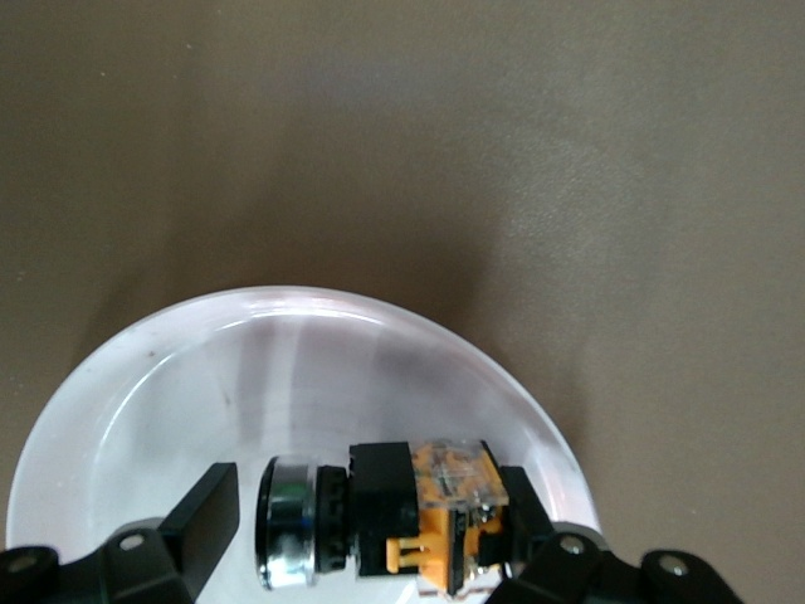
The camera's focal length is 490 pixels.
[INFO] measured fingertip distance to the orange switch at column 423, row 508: 4.2cm
